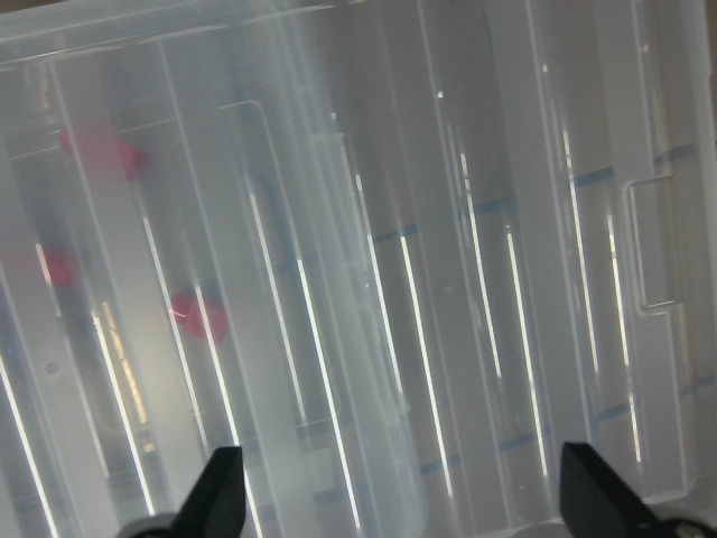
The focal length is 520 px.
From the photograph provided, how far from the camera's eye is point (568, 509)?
141mm

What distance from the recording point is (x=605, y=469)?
0.129 meters

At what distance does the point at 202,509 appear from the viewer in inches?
4.44

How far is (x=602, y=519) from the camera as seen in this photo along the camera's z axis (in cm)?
12.0

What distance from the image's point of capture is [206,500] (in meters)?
0.116

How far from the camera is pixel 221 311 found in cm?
31.7

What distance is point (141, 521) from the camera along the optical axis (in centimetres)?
33.0
